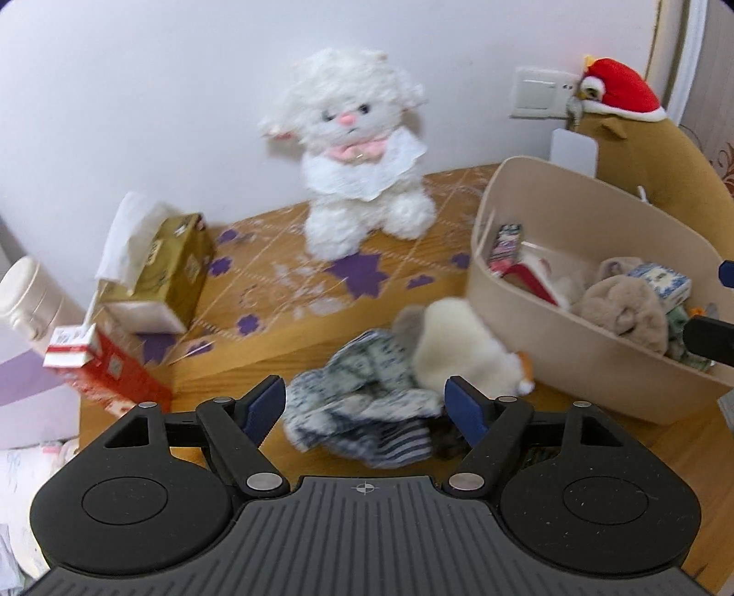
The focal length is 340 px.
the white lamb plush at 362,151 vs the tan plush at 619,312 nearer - the tan plush
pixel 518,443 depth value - 8 centimeters
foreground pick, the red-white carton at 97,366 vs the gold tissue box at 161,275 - the red-white carton
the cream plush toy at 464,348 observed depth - 25 centimeters
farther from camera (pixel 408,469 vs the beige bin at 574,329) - pixel 408,469
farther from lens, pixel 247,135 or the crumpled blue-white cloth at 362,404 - pixel 247,135
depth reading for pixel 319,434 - 21 centimeters
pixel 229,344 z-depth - 34 centimeters
